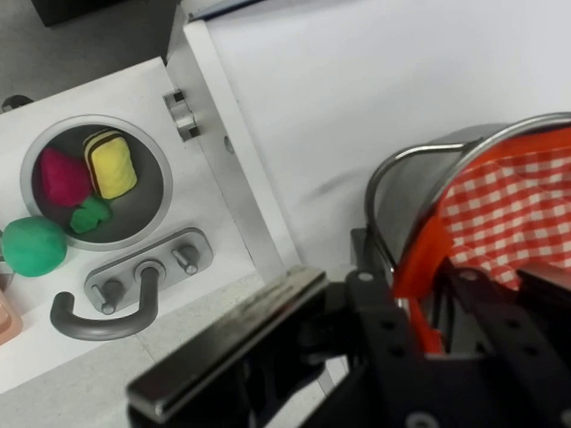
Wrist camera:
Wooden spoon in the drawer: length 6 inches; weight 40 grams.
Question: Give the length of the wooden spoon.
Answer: 6 inches

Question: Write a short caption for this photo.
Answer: Robot gripper beside a toy kitchen sink

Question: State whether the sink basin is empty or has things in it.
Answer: Has things in it

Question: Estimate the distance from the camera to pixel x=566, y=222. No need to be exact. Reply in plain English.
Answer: Pixel x=566, y=222 is at a depth of 168 millimeters.

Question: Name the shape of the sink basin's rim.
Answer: Round

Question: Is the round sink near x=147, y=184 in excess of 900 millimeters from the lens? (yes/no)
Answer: no

